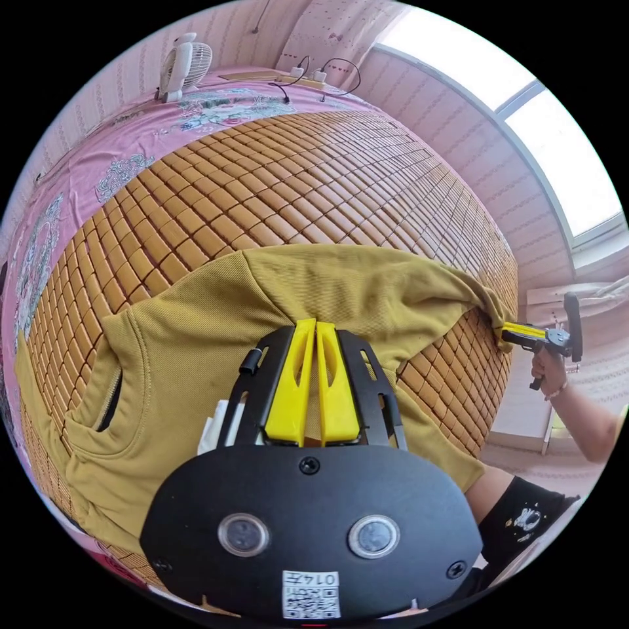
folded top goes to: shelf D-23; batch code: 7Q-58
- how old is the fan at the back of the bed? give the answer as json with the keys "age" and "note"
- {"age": null, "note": "can't tell the fan's age from a photo"}
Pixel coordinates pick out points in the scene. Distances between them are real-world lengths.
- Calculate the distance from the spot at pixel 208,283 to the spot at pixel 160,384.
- The 3D distance between the spot at pixel 208,283 and the spot at pixel 160,384 comes to 107 millimetres.
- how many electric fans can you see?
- there is one fan.
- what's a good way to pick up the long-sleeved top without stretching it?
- grip a thick fold, lift gently
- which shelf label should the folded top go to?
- shelf D-23
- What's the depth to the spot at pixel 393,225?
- The camera's distance to the spot at pixel 393,225 comes out to 269 millimetres.
